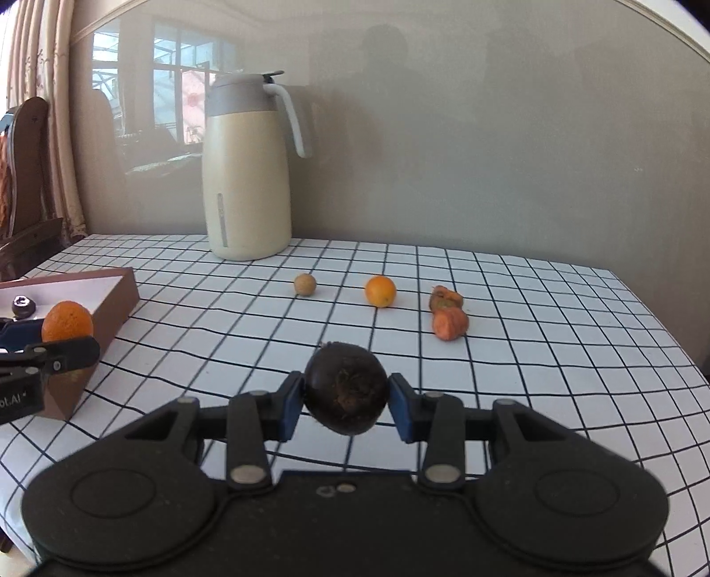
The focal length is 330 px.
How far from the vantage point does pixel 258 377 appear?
0.866ft

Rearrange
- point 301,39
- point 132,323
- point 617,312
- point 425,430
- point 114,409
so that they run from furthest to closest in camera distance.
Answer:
1. point 301,39
2. point 617,312
3. point 132,323
4. point 114,409
5. point 425,430

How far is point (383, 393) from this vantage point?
12.5cm

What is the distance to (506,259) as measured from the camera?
48.5 centimetres

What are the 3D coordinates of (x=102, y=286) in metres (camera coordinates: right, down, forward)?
(-0.320, -0.019, 0.346)

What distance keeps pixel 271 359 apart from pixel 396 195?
35.0 cm

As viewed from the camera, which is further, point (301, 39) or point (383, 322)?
point (301, 39)

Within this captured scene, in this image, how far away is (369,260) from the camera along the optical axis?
0.470 meters

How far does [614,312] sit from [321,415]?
445 mm

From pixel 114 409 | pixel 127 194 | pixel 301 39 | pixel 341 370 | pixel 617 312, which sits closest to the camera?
pixel 341 370

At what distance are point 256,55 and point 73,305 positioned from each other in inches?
19.60

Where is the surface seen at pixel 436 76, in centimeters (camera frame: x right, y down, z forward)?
(13.6, -34.2, 40.7)

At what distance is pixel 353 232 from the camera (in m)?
0.555

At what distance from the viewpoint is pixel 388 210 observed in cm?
52.6

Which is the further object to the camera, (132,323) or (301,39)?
(301,39)

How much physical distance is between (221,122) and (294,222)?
0.748 ft

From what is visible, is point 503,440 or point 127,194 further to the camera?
point 127,194

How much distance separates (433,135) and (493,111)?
4.26 inches

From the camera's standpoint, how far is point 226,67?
0.444 metres

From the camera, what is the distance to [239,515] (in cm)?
4.5

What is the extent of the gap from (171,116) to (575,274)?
2.559 feet

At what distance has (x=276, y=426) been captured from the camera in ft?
0.294

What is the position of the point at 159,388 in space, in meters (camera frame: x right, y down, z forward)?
(-0.160, 0.075, 0.243)
